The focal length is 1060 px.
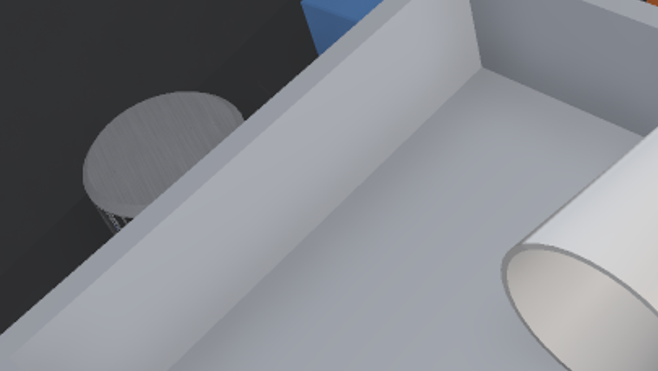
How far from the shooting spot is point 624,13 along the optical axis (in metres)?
0.46

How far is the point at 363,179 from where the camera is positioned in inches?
20.94

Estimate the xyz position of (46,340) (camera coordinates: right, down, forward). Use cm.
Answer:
(-11.0, 6.1, 42.6)

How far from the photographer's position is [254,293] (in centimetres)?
50.1

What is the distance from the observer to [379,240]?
50.4 cm

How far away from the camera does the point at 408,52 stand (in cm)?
51.7

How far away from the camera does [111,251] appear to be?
1.445ft

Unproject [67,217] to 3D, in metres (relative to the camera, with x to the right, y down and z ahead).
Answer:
(-0.136, 0.017, 0.572)

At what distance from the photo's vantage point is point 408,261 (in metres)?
0.49

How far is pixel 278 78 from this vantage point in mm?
606

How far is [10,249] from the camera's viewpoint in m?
0.91
